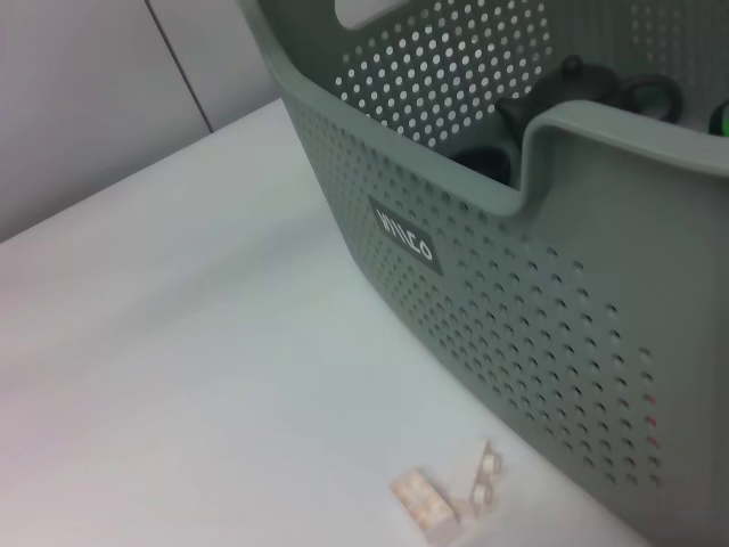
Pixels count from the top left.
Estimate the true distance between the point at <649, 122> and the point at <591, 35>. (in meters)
0.397 meters
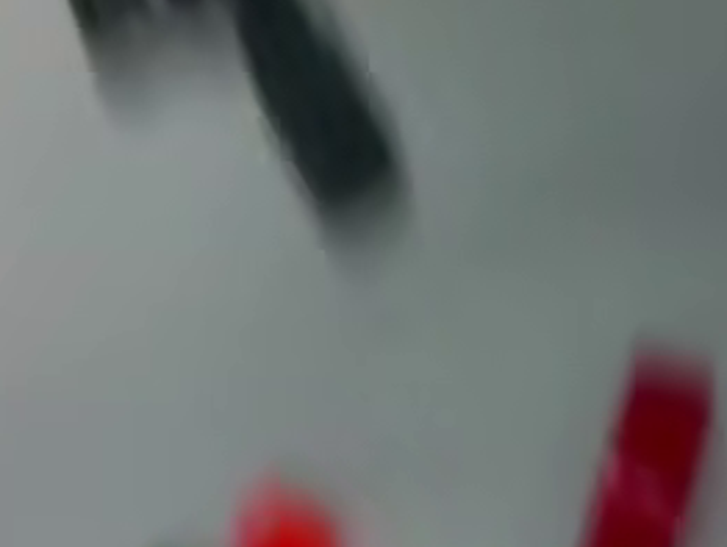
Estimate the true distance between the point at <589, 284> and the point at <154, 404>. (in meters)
0.080 meters
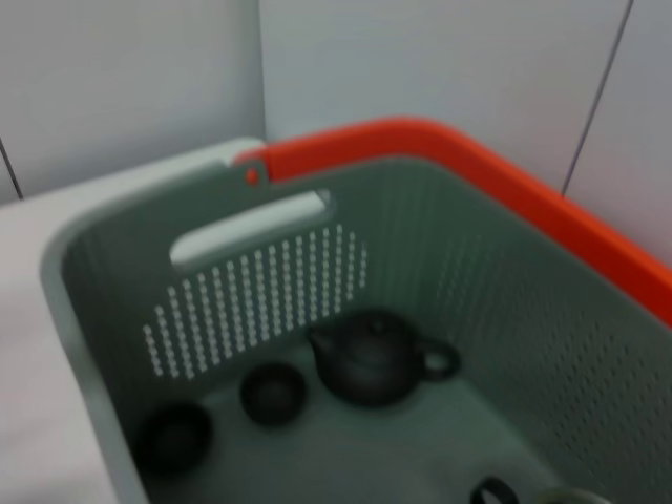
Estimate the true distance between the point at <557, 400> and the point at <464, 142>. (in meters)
0.179 meters
